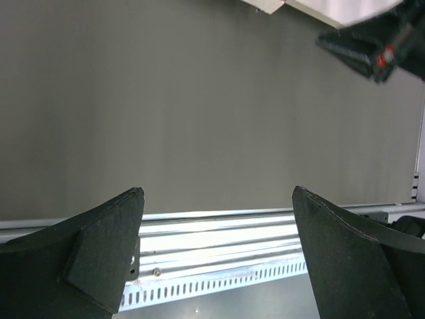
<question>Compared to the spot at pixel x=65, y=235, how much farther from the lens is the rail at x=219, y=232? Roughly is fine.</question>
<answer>The camera's distance to the rail at x=219, y=232 is greater than its distance to the spot at pixel x=65, y=235 by 0.37 m.</answer>
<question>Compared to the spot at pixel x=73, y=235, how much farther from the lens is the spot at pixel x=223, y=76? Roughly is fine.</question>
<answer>The camera's distance to the spot at pixel x=223, y=76 is greater than its distance to the spot at pixel x=73, y=235 by 0.34 m.</answer>
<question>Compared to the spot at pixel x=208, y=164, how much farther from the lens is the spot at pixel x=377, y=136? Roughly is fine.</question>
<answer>The camera's distance to the spot at pixel x=377, y=136 is greater than its distance to the spot at pixel x=208, y=164 by 0.19 m.</answer>
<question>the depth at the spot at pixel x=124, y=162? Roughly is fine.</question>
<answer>From the look of it, the spot at pixel x=124, y=162 is 0.37 m from the camera.</answer>
